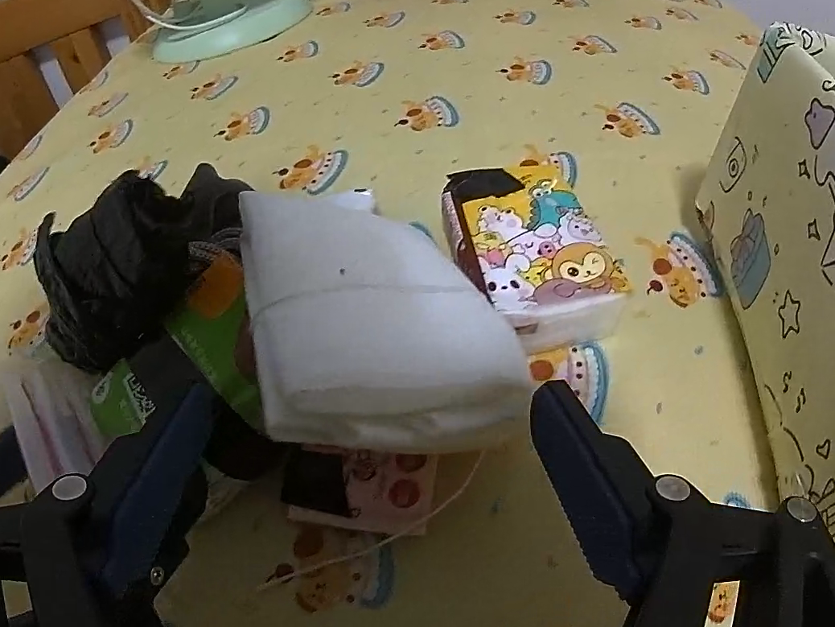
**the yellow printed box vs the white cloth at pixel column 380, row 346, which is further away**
The yellow printed box

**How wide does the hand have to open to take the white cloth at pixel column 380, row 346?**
2.6 inches

